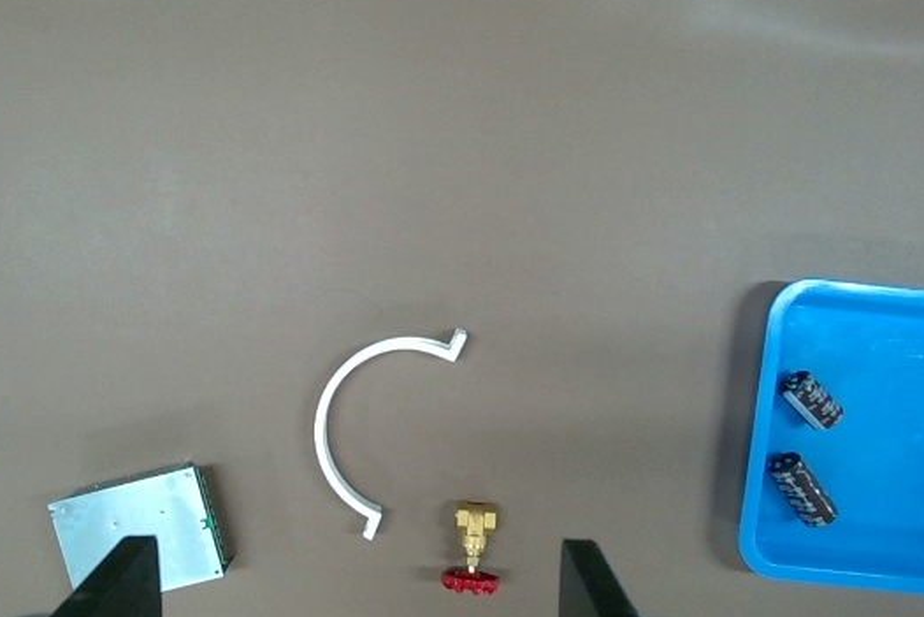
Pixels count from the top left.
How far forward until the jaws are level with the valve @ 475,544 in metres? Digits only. 0.409
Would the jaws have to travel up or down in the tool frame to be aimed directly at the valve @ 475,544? down
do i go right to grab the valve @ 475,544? yes
